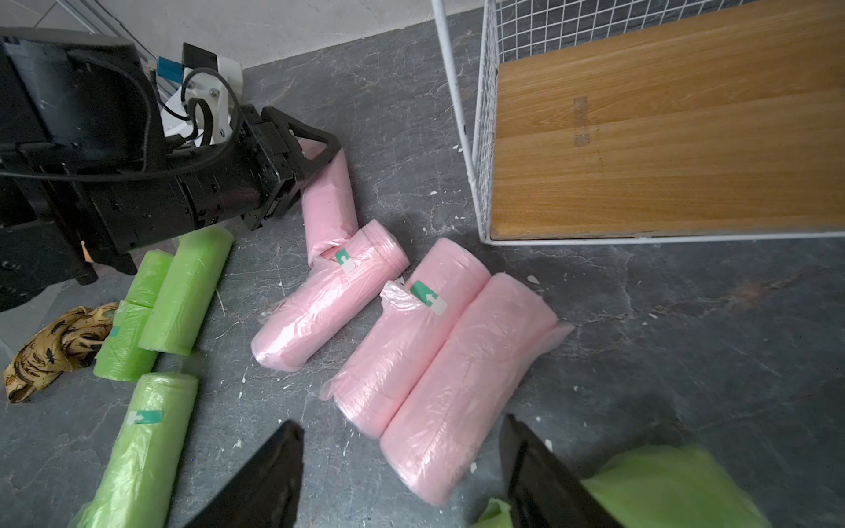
end effector lateral offset to the teal sticker near (136, 416): Left 23.8 centimetres.
fingertips to the pink roll near (380, 375): 10.3 centimetres.
forward gap from the jaw tips along the approach axis to the teal sticker near (136, 416): 11.1 centimetres.
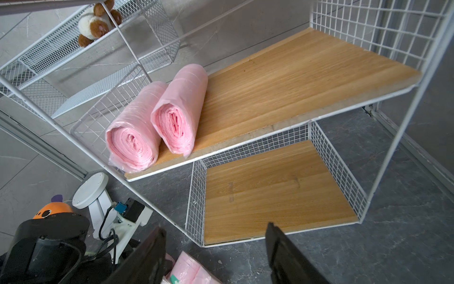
end effector lateral offset to the pink roll near (175, 114): Left 4.4 centimetres.
forward gap from the jaw tips along the approach axis to the pink roll near (175, 114): 9.1 centimetres.
